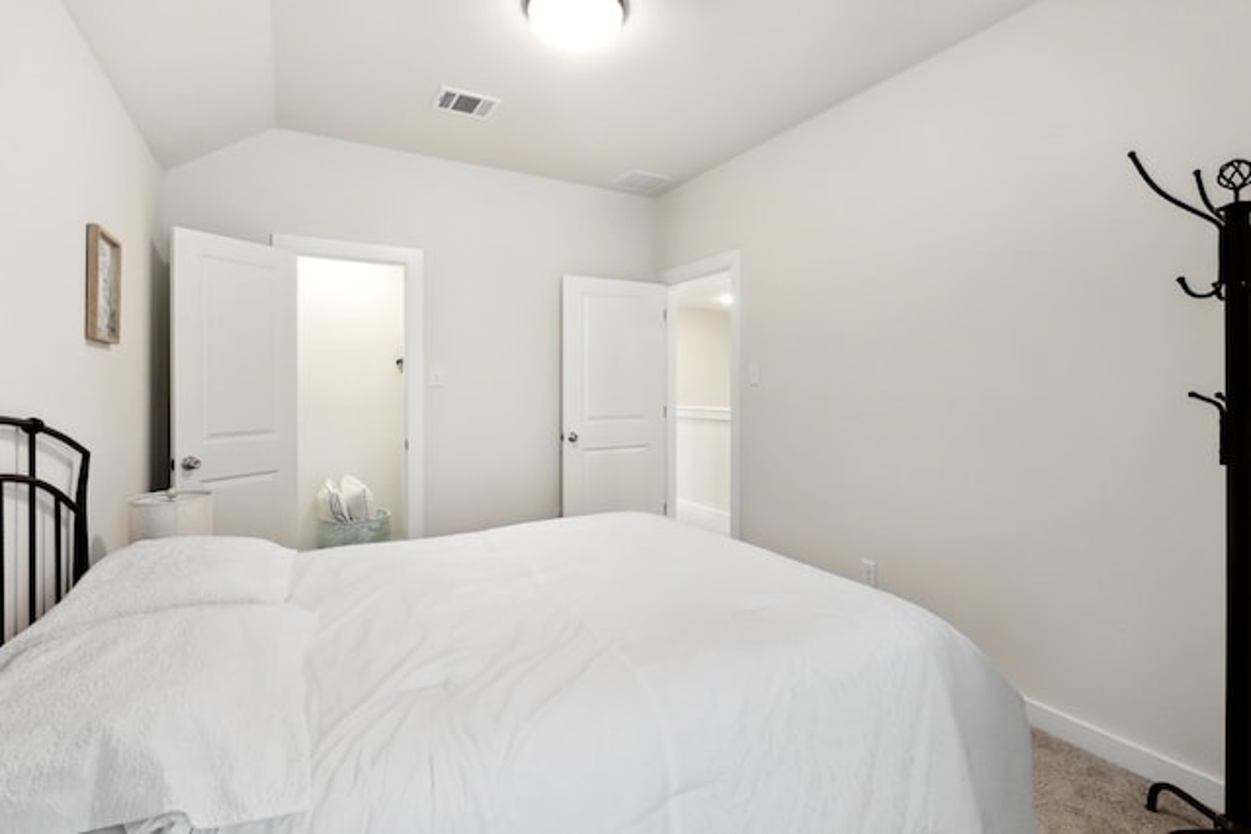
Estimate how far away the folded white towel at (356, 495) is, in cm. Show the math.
Opposite edges: (355, 476), (355, 521)
Physical size ≈ 29.5 cm
Size in pixels = 521 - 476 = 45 px
Focal length ≈ 620 px
Depth = focal length * physical size / size in pixels = 620 * 29.5 / 45 = 406.4 cm
